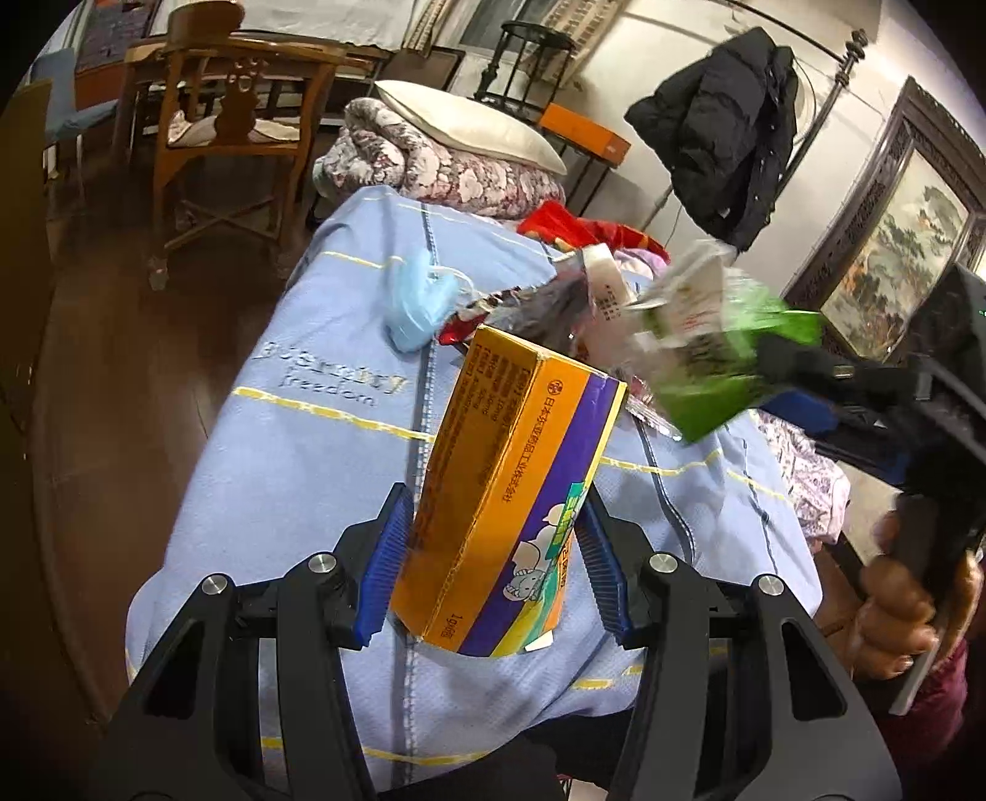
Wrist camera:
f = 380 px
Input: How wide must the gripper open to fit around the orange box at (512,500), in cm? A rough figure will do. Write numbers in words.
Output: Four centimetres
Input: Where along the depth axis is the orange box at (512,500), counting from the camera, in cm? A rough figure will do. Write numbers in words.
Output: Nine centimetres
